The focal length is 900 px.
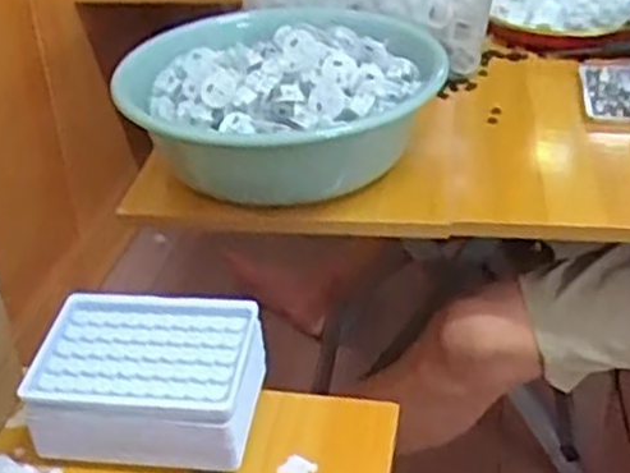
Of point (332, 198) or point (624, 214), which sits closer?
point (332, 198)

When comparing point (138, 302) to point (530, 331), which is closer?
point (138, 302)

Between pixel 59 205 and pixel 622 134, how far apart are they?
86.4 centimetres

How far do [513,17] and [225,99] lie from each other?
0.401 meters

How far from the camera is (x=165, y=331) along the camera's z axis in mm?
573

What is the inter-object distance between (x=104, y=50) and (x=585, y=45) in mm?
687

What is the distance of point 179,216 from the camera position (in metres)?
0.798

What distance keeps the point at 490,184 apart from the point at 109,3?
1.982 feet

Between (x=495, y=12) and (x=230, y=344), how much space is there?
0.610m

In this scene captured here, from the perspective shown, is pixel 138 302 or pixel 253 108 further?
pixel 253 108

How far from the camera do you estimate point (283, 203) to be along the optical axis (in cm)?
81.8

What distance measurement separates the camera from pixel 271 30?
84.6 cm

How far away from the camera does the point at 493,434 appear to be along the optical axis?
115.8 cm

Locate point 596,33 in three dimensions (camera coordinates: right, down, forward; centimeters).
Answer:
(31.6, -22.8, 102.2)

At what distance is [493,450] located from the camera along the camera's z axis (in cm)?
114.9

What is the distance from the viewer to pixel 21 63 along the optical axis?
1.232 meters

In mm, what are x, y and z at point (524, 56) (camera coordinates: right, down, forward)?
(234, -201, 1014)

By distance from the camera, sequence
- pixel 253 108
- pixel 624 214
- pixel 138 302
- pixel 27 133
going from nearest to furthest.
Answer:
pixel 138 302 < pixel 253 108 < pixel 624 214 < pixel 27 133

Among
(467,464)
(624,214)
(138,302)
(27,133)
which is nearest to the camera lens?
(138,302)

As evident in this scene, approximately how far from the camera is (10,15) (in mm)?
1197

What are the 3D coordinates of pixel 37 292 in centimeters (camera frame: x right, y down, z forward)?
(-45.9, 9.2, 147.4)

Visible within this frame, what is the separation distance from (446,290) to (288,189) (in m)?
0.300

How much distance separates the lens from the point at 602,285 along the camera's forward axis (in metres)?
0.855
